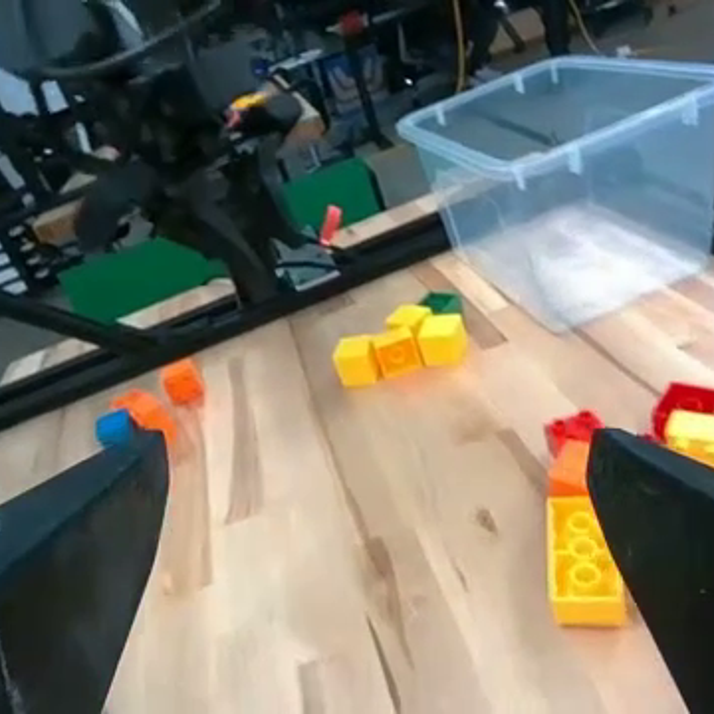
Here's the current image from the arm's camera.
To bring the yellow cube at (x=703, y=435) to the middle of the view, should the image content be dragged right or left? Left
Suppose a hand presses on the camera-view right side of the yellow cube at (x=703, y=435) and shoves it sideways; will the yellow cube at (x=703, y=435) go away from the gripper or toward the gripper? Toward the gripper
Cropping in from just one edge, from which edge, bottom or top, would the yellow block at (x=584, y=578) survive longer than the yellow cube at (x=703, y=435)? Top
